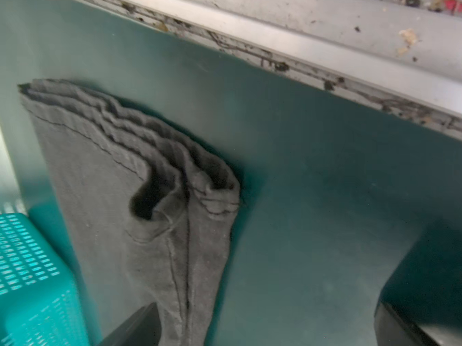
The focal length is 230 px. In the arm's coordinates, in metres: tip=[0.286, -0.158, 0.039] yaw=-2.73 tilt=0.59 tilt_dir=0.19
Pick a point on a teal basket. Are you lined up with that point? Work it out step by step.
Teal basket: at (12, 283)
Going straight down, the gripper lands at: (292, 279)
Error right in the picture ≈ -0.375 m
Error up in the picture ≈ -0.134 m
Picture right, in the arm's axes = (cos(yaw), sin(yaw)) = (cos(-2.73), sin(-2.73)) = (-0.916, -0.400)
Picture up, in the arm's axes = (-sin(yaw), cos(yaw)) = (0.400, -0.916)
Move = error right * picture right + error up * picture up = -0.375 * (-0.916, -0.400) + (-0.134) * (0.400, -0.916) = (0.290, 0.273) m
Goal = tip + move = (0.286, -0.158) + (0.290, 0.273) = (0.576, 0.115) m
Distance to move = sqrt(0.290^2 + 0.273^2) = 0.398 m
Lined up (within 0.02 m)? 0.398 >= 0.02, so no
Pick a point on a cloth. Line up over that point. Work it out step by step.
Cloth: at (98, 138)
Going straight down, the gripper lands at: (292, 279)
Error right in the picture ≈ -0.144 m
Error up in the picture ≈ 0.058 m
Picture right, in the arm's axes = (cos(yaw), sin(yaw)) = (cos(-2.73), sin(-2.73)) = (-0.916, -0.400)
Picture up, in the arm's axes = (-sin(yaw), cos(yaw)) = (0.400, -0.916)
Move = error right * picture right + error up * picture up = -0.144 * (-0.916, -0.400) + 0.058 * (0.400, -0.916) = (0.155, 0.004) m
Goal = tip + move = (0.286, -0.158) + (0.155, 0.004) = (0.441, -0.154) m
Distance to move = sqrt(0.155^2 + 0.004^2) = 0.155 m
Lined up before the move (within 0.02 m)? 0.155 >= 0.02, so no
